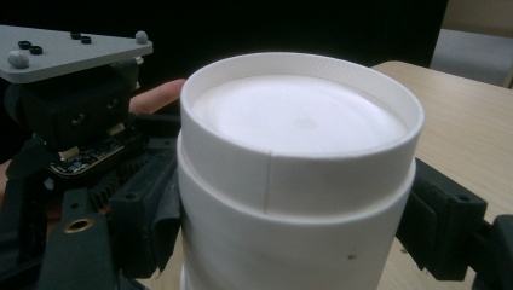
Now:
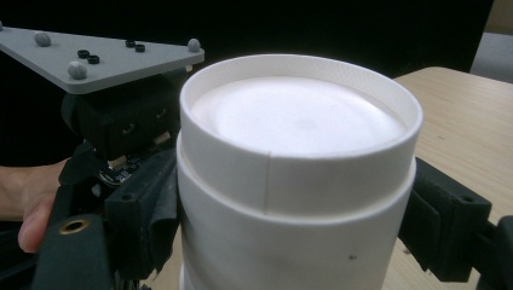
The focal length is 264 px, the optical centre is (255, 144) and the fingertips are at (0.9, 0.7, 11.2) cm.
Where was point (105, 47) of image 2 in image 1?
[48, 38]
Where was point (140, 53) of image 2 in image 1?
[86, 45]
